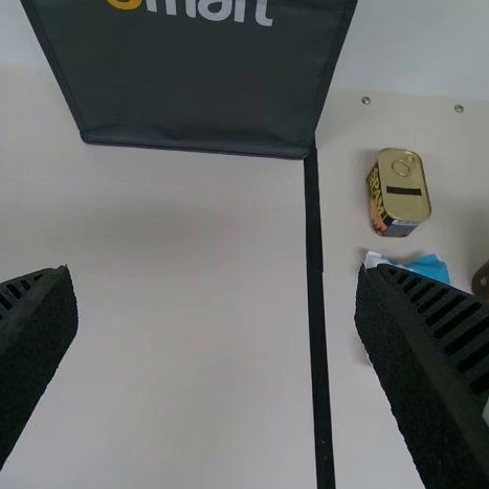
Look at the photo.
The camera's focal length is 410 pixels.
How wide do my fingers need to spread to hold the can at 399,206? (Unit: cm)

around 6.4 centimeters

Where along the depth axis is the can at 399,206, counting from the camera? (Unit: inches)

around 18.2 inches

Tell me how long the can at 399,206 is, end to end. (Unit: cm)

around 10.7 centimeters

